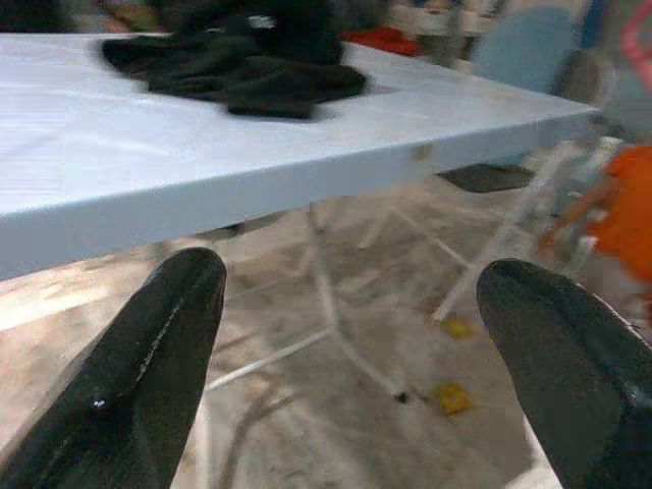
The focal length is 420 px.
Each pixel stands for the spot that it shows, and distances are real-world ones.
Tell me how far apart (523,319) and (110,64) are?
1.841 feet

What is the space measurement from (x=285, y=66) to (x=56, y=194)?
9.53 inches

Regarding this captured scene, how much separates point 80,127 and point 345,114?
25.5cm

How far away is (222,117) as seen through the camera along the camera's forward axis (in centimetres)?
40.5

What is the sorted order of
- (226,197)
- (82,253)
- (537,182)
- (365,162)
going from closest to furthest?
(82,253) < (226,197) < (365,162) < (537,182)

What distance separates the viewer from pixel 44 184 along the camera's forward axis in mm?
266

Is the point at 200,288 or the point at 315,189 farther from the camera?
the point at 315,189

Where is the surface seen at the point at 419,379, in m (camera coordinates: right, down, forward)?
(0.231, 0.342, 1.045)

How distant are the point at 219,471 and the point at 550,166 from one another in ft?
3.552

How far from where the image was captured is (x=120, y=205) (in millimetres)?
266

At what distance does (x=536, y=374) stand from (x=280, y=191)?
0.274 m

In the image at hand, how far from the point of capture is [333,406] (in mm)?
968

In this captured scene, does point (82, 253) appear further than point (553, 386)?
Yes

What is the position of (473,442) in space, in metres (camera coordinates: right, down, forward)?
(0.326, 0.445, 0.924)

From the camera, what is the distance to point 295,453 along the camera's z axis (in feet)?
2.883

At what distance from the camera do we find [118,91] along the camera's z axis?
1.510ft

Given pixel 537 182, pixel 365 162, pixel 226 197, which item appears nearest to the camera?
pixel 226 197

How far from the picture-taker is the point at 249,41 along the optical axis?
42.1 cm

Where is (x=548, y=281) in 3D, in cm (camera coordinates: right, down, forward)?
(4.3, 0.7, 8.0)

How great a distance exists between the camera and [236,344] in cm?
108.8

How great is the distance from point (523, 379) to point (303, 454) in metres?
0.903

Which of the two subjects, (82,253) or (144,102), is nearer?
(82,253)

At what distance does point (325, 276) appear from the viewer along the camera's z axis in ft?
3.135
